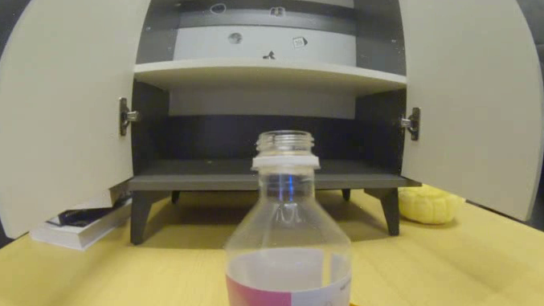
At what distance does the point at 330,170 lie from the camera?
489 millimetres

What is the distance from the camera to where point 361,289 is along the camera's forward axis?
28.6 centimetres

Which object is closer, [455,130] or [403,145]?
[455,130]

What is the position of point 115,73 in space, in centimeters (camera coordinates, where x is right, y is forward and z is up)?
(-23.7, 32.2, 14.5)

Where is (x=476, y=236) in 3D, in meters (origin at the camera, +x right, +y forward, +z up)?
(0.456, 0.410, -0.195)

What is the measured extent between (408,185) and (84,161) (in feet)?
1.666

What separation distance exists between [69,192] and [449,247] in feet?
2.047

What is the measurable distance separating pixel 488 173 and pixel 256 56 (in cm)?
63.2

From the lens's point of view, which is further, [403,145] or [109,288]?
[403,145]

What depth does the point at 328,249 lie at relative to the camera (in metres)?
0.096

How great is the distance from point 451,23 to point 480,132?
208 mm

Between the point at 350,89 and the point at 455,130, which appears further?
the point at 350,89

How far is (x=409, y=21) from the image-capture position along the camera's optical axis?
40.5cm

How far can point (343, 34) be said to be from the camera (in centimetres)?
69.9

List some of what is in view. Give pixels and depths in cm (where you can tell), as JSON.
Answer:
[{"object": "wooden tabletop", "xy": [73, 291]}, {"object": "cabinet", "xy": [266, 75], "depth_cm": 42.5}]

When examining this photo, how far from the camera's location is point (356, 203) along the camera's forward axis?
649mm

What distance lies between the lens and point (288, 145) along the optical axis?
11.1 centimetres

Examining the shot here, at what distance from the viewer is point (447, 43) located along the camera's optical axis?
0.999ft
